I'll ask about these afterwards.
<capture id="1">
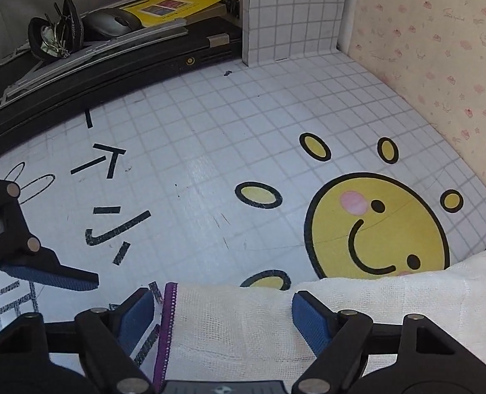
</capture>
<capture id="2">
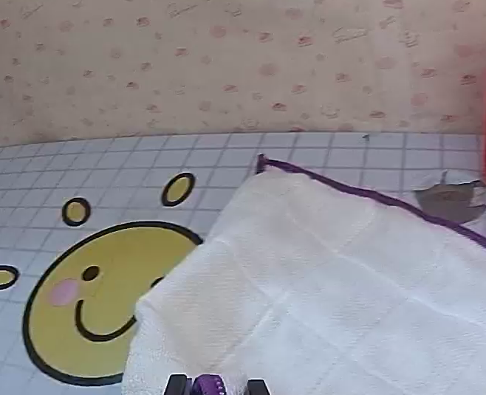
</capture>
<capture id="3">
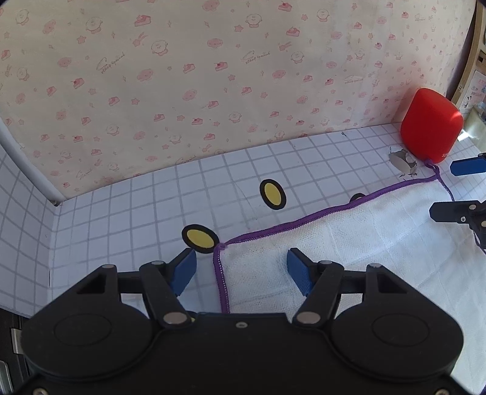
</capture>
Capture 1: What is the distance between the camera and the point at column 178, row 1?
0.341 metres
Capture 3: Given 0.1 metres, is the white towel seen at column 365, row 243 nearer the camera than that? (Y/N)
N
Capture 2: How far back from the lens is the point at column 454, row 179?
0.309 metres
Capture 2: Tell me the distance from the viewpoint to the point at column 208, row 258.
0.269 metres
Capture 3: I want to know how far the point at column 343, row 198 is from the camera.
0.191 metres
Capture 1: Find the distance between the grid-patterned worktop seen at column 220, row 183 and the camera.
0.220 metres
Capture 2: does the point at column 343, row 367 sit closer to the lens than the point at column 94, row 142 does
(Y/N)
Y
